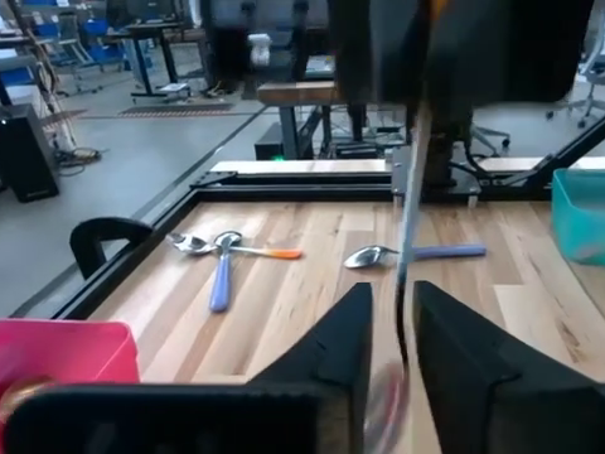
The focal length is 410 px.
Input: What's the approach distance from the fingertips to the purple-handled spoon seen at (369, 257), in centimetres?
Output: 32.6
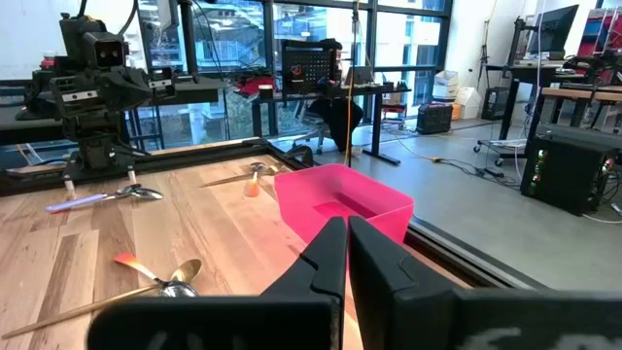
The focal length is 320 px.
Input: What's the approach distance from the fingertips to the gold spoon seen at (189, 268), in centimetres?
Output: 20.6
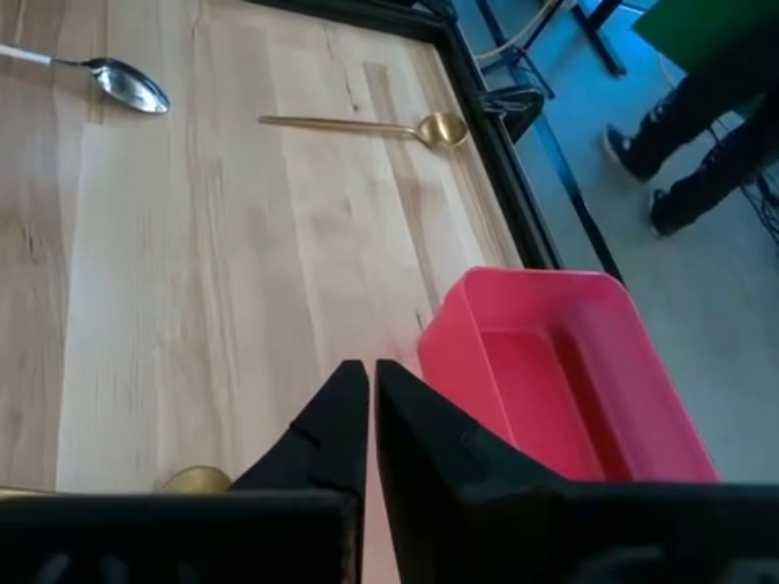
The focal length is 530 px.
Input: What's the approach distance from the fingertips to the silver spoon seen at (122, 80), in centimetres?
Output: 28.3
